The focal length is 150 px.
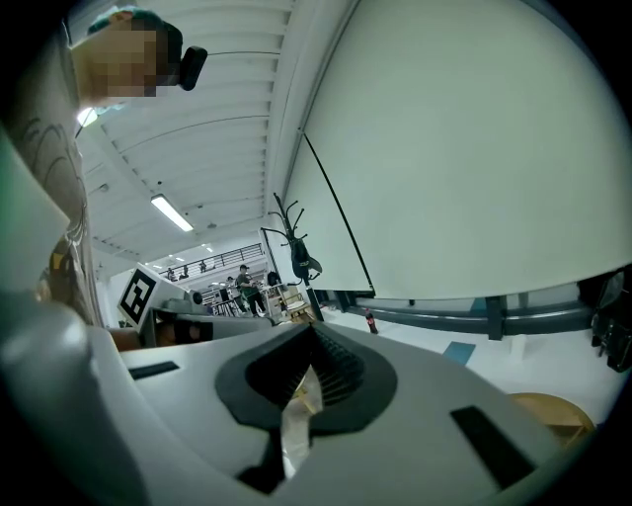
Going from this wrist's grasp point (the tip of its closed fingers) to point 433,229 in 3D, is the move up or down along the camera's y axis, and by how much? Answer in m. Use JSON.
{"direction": "up", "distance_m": 0.158}

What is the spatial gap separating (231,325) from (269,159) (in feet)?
7.86

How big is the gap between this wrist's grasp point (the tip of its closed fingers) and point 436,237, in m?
0.81

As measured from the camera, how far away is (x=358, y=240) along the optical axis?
119.5 centimetres

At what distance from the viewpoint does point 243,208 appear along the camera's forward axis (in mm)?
3118

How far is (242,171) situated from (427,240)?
8.454 feet

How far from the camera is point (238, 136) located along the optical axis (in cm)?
149.7

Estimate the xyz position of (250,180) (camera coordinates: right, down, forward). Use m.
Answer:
(-1.125, -1.247, 2.379)

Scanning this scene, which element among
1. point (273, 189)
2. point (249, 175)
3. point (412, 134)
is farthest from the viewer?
point (273, 189)

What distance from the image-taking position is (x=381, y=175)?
80.2 centimetres

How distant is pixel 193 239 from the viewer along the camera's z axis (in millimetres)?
3243

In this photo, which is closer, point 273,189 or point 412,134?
point 412,134

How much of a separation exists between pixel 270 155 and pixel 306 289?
1926 millimetres

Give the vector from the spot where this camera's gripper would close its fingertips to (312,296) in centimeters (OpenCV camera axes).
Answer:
(-0.4, 28.7, 96.4)

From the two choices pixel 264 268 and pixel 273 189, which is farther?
pixel 264 268

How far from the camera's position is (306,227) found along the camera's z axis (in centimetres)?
212.0

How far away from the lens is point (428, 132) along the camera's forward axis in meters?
0.47

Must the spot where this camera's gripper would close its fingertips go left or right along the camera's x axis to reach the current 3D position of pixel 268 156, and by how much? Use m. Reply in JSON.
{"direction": "left", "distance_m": 0.672}

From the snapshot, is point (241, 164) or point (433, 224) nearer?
point (433, 224)

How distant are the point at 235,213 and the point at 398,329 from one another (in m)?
3.64

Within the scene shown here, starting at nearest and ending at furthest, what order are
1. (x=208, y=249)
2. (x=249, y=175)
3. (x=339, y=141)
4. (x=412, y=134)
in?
(x=412, y=134), (x=339, y=141), (x=249, y=175), (x=208, y=249)

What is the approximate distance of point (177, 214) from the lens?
1825mm

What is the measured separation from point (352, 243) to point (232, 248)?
5.05 metres

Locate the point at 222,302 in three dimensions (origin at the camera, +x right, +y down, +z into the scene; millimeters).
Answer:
(-3315, 1892, 4767)

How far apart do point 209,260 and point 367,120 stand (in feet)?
20.60

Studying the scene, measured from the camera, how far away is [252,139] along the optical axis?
5.346 ft

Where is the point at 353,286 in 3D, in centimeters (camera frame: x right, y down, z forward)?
(39.4, 35.7, 145.8)
